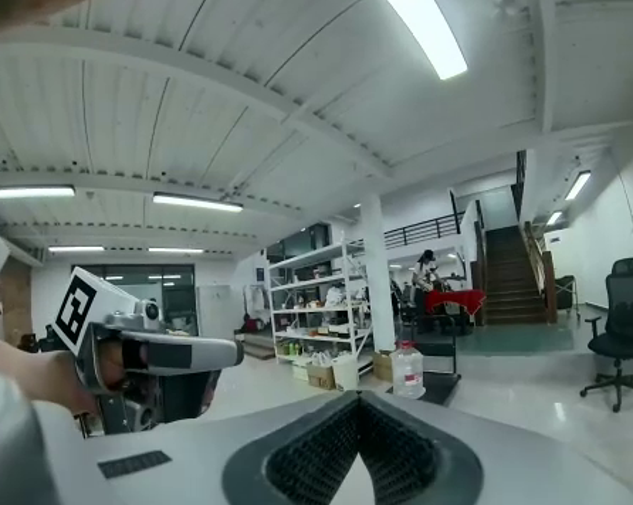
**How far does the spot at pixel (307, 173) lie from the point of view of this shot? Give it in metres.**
Close to 3.062 m.

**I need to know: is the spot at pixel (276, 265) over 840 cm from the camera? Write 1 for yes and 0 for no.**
0

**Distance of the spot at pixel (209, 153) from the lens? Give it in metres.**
About 2.430 m from the camera.

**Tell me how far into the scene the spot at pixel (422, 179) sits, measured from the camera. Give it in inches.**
Looks like 106.9 in.

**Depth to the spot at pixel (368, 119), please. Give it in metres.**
2.058 m.

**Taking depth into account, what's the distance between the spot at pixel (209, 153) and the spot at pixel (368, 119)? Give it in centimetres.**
180.0 cm or so.

